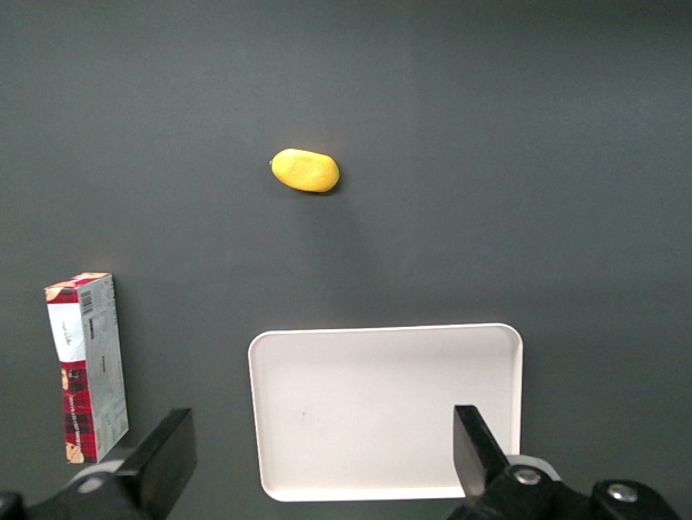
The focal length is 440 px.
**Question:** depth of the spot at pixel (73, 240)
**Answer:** 60.9 centimetres

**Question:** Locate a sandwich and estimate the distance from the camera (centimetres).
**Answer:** not in frame

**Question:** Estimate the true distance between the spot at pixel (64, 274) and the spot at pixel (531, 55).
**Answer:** 68.3 centimetres

